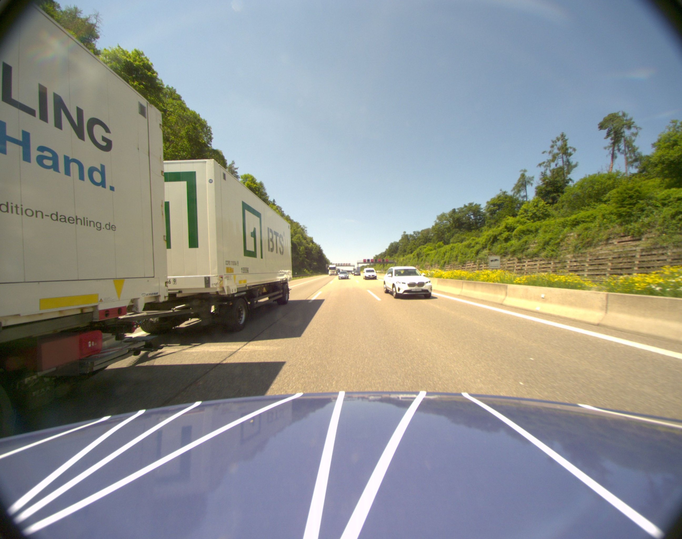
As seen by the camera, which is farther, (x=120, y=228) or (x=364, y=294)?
(x=364, y=294)

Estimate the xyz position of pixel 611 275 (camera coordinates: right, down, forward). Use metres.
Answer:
(29.56, 0.34, 26.35)

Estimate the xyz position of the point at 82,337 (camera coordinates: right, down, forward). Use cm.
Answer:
(-277, 69, 255)

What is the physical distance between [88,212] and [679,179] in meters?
43.8

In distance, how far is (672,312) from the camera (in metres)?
4.58

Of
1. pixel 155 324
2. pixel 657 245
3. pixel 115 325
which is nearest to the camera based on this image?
pixel 115 325

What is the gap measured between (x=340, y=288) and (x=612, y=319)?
16.7 metres

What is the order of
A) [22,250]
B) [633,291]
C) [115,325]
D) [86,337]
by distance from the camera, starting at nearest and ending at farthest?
1. [22,250]
2. [86,337]
3. [115,325]
4. [633,291]

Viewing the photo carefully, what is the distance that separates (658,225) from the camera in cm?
2292

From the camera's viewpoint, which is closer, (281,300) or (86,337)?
(86,337)

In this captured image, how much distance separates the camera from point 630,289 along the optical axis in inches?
230

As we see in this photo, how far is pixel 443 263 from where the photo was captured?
71.2 meters

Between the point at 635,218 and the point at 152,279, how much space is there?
40.0 meters

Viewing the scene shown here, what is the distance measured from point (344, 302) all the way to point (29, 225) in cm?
1069

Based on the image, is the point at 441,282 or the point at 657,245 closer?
the point at 441,282

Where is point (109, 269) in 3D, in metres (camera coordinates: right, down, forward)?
(-2.74, -0.03, 2.82)

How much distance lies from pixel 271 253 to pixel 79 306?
6692mm

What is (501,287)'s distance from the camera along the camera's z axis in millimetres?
9602

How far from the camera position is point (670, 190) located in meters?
22.8

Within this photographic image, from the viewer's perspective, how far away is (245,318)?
21.9ft

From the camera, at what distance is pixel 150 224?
3.44 meters

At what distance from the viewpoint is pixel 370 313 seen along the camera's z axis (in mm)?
9125

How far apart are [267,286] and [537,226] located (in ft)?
150
